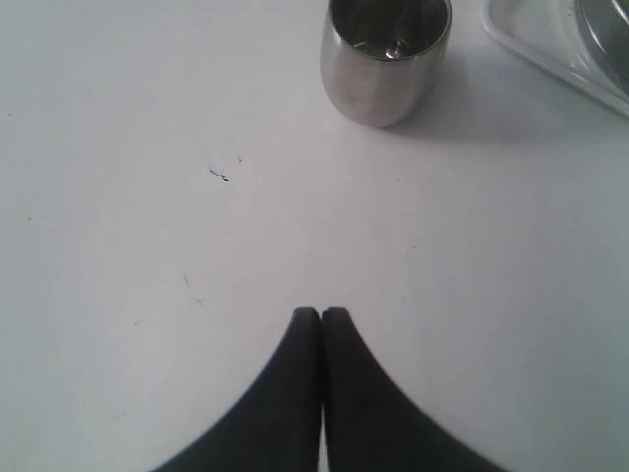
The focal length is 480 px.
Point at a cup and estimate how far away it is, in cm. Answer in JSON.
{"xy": [383, 46], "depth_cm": 31.6}
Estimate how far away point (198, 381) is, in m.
0.258
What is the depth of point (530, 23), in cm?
35.3
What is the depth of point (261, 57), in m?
0.341
